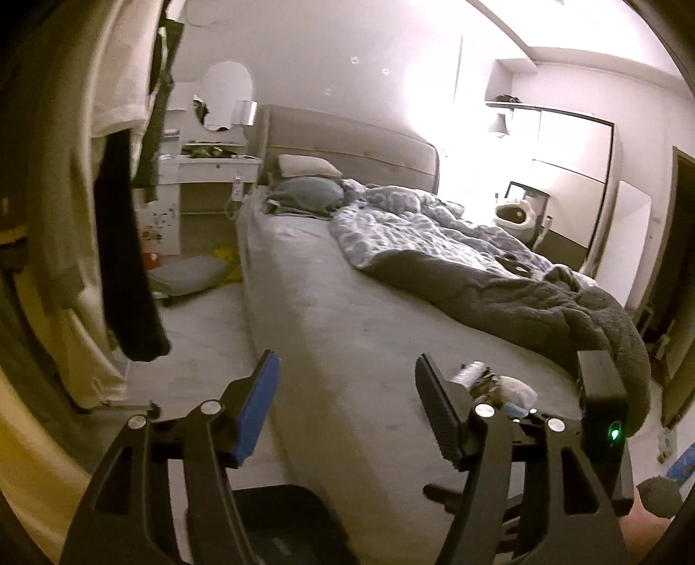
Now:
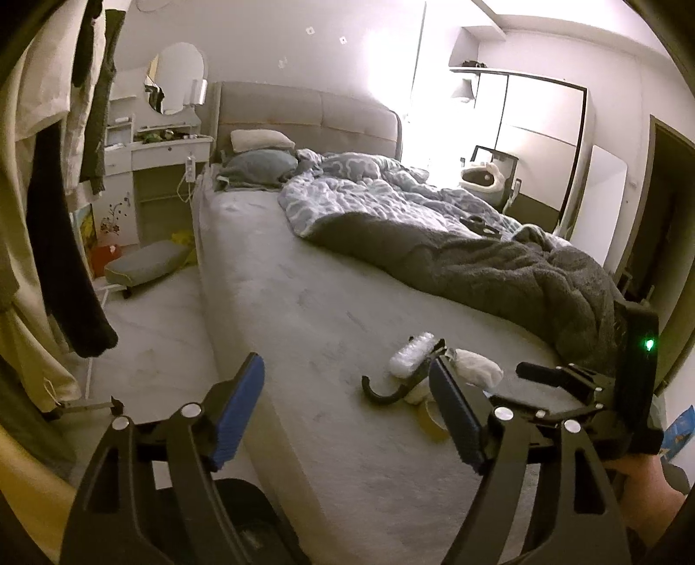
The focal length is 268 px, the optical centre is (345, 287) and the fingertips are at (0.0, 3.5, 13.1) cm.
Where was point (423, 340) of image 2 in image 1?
[475, 367]
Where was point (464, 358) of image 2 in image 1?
[507, 382]
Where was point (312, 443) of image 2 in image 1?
[385, 448]
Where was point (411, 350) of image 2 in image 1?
[466, 375]
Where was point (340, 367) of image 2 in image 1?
[406, 386]
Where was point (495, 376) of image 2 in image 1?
[531, 398]
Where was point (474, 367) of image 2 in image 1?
[515, 390]
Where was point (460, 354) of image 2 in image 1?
[503, 379]
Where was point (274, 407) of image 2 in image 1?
[349, 419]
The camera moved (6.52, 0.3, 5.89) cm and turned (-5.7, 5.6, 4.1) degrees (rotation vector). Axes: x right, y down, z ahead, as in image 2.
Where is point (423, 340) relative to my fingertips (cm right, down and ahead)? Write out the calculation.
Same point in image 1: (475, 367)
Lens distortion: too large to triangulate
Depth ~ 31.7 cm
Right of the camera ~ 9.7 cm
Down from the camera ~ 6.5 cm
Offset = (right, down, depth) - fingertips = (9.7, 6.5, 31.7) - (0.0, 3.5, 13.1) = (9.7, 3.0, 18.6) cm
Would the fingertips close on that exact spot? no
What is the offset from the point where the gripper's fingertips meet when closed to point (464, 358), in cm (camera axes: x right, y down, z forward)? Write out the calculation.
Same point in image 1: (507, 382)
Lens distortion: too large to triangulate
Depth ~ 28.4 cm
Right of the camera ~ 14.0 cm
Down from the camera ~ 8.3 cm
Offset = (right, down, depth) - fingertips = (14.0, 8.3, 28.4) - (0.0, 3.5, 13.1) = (14.0, 4.8, 15.3) cm
Would the fingertips close on that exact spot? no
